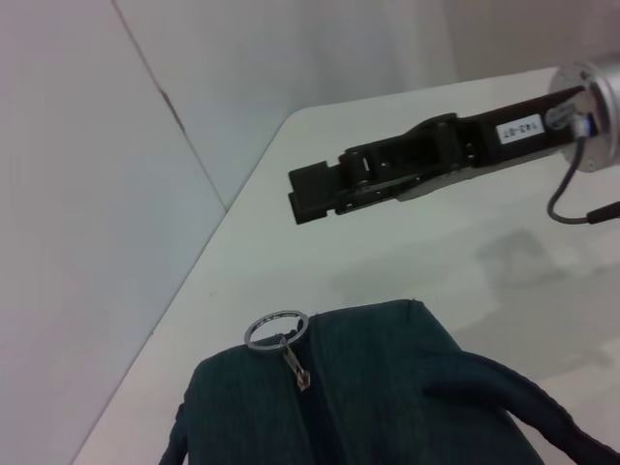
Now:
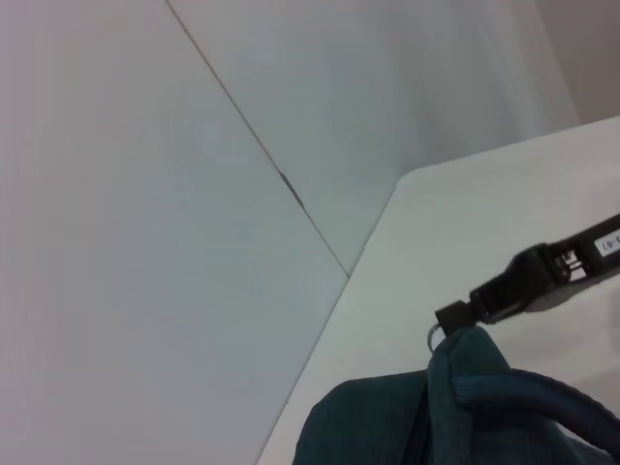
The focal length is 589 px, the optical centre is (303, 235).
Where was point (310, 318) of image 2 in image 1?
[182, 249]
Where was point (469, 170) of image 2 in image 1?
[356, 114]
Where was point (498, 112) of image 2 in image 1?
[387, 63]
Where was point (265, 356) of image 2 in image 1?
[130, 286]
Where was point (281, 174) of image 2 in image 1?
[162, 92]
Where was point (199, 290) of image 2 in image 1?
[57, 208]
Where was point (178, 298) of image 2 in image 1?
[32, 215]
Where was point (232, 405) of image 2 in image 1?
[88, 335]
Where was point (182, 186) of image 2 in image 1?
[44, 88]
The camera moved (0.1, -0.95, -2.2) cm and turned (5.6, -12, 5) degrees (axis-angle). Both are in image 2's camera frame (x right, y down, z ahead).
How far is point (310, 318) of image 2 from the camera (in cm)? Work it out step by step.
Match in image 1: (182, 249)
Lens distortion: small
Without the rotation = (182, 249) rotated by (-5.6, 12, -5) degrees = (311, 311)
Shift in y = 311 - 318 = -7 px, too small to triangulate
Depth by eye ~ 59.8 cm
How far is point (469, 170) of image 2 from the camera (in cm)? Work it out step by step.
Match in image 1: (356, 114)
Lens distortion: small
Without the rotation = (356, 114) rotated by (-5.6, 12, -5) degrees = (474, 160)
Shift in y = 160 - 170 = -10 px
Pixels from centre = 160 - 235 = -75 px
Depth = (focal length * move down - pixels from centre * move ahead) / shift = (589 * (-0.95) - (-75) * (-2.2)) / (-10) = (-559.55 - 165) / (-10) = -724.55 / (-10) = 72.5 cm
